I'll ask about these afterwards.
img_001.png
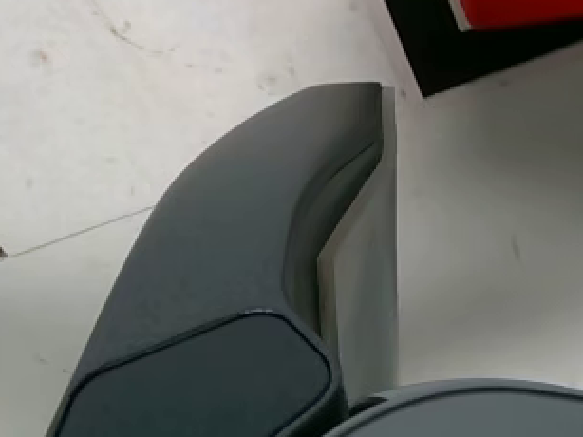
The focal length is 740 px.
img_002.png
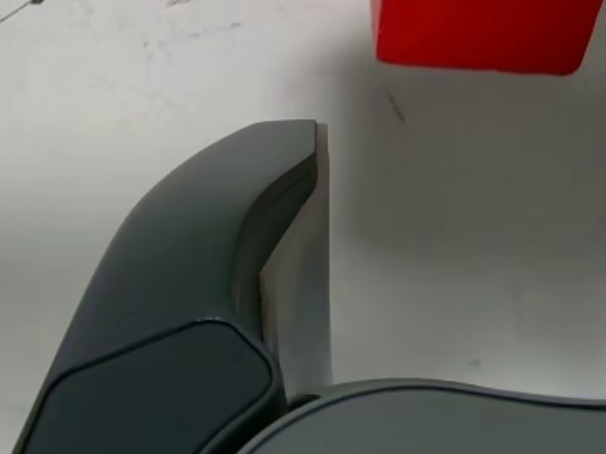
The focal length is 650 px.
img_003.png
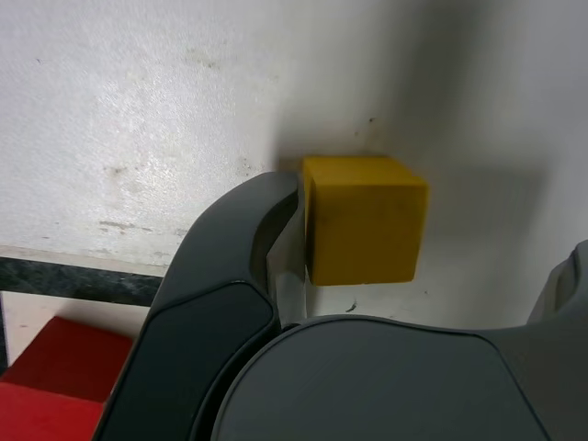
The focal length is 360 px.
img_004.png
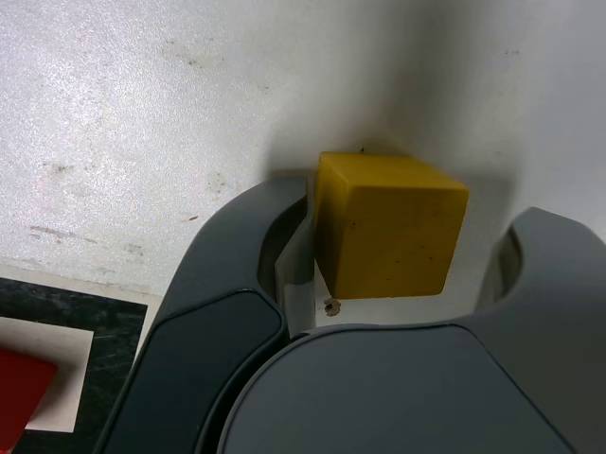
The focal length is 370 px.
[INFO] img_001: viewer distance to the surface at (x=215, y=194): 9.2 centimetres
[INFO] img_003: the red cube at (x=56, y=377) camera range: 15.2 centimetres
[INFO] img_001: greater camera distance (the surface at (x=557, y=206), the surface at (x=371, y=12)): the surface at (x=557, y=206)
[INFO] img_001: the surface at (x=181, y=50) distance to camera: 22.7 centimetres
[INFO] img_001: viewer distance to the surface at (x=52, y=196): 26.4 centimetres
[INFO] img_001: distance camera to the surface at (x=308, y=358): 7.2 centimetres
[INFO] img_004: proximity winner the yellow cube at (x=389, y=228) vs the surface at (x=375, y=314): the yellow cube at (x=389, y=228)
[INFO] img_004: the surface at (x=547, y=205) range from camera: 15.7 centimetres
